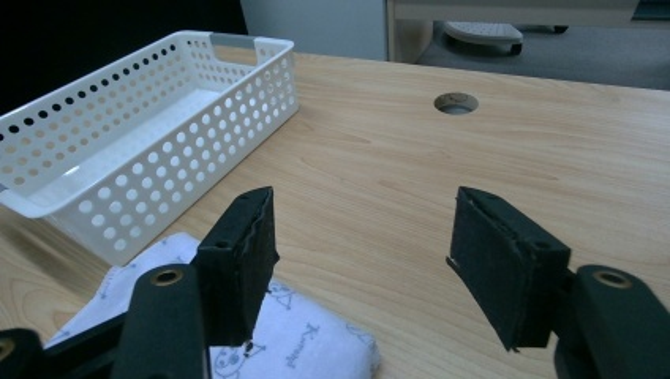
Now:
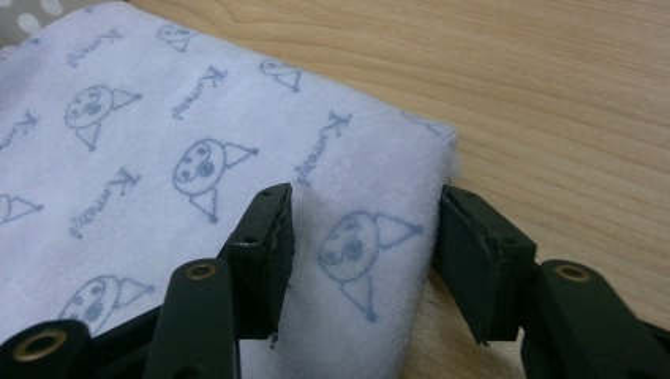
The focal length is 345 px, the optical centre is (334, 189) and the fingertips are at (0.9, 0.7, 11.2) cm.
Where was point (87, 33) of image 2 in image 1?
[164, 260]
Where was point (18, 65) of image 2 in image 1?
[121, 283]
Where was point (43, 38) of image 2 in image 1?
[138, 263]
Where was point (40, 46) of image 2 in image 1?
[136, 270]
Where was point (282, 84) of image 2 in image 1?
[280, 304]
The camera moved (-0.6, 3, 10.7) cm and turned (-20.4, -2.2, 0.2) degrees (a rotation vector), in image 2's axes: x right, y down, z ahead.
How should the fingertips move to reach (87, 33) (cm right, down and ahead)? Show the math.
Match in image 1: (164, 260)
Lens distortion: small
With the camera's turn undone = (164, 260) rotated by (20.4, 2.2, -0.2) degrees = (182, 136)
Disparity in y = 136 - 33 = 103 px
Pixels from centre = 136 - 189 = -53 px
Depth = (focal length * move down - pixels from centre * move ahead) / disparity = (345 * 3 - (-53) * 10.7) / 103 = (1035 - (-567.1)) / 103 = 1602.1 / 103 = 15.6 cm
Right of the camera = (x - centre x) * depth / focal length = (87 - 334) * 15.6 / 345 = -11.2 cm
Down from the camera = (y - centre y) * depth / focal length = (33 - 189) * 15.6 / 345 = -7.1 cm
From the fingertips = (right, down, depth) - fingertips = (-11.2, -7.1, 15.6) - (0.9, 0.7, 11.2) = (-12.1, -7.8, 4.4) cm
Would the fingertips close on that exact spot? no
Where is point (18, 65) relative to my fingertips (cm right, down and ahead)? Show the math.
Match in image 1: (121, 283)
Lens distortion: small
With the camera's turn undone = (121, 283) rotated by (20.4, 2.2, -0.2) degrees = (145, 158)
Disparity in x = 145 - 18 = 127 px
Pixels from centre = 145 - 334 = -189 px
Depth = (focal length * move right - pixels from centre * move ahead) / disparity = (345 * (-0.6) - (-189) * 10.7) / 127 = (-207 - (-2022.3)) / 127 = 1815.3 / 127 = 14.3 cm
Right of the camera = (x - centre x) * depth / focal length = (18 - 334) * 14.3 / 345 = -13.1 cm
Down from the camera = (y - centre y) * depth / focal length = (65 - 189) * 14.3 / 345 = -5.1 cm
From the fingertips = (right, down, depth) - fingertips = (-13.1, -5.1, 14.3) - (0.9, 0.7, 11.2) = (-14.0, -5.8, 3.1) cm
Would the fingertips close on that exact spot? no
